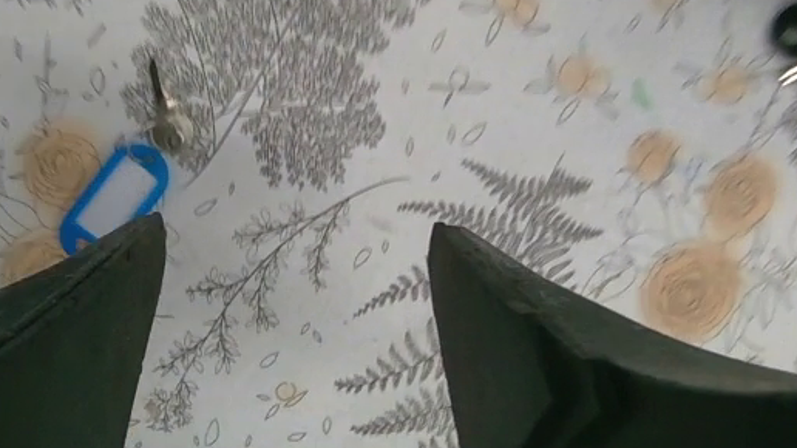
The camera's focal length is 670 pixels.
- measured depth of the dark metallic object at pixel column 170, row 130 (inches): 9
